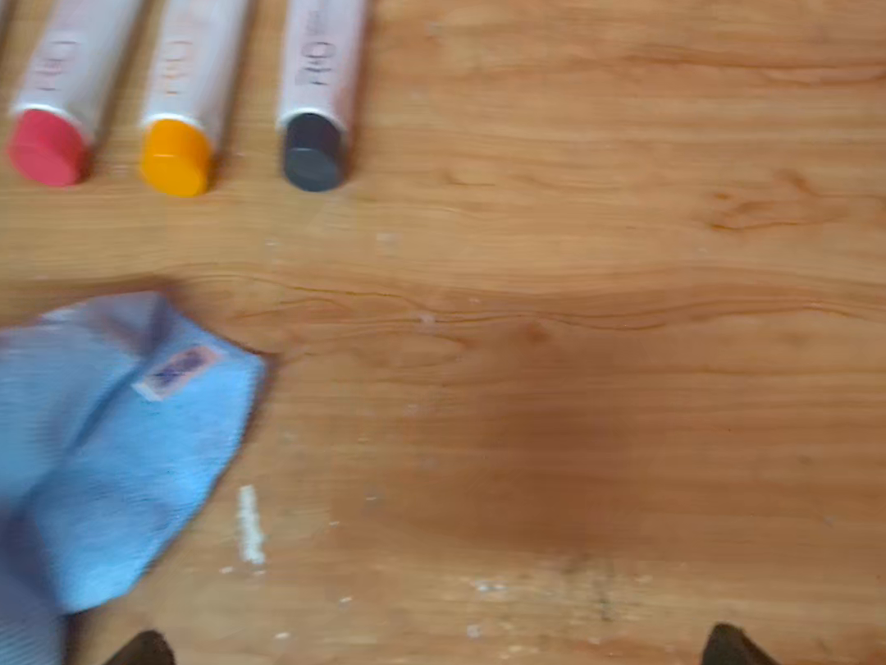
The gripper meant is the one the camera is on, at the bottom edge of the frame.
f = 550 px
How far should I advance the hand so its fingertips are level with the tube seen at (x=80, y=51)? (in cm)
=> ~23.9 centimeters
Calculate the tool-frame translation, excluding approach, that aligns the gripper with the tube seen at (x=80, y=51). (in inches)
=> 7.0 inches to the left / 3.4 inches up
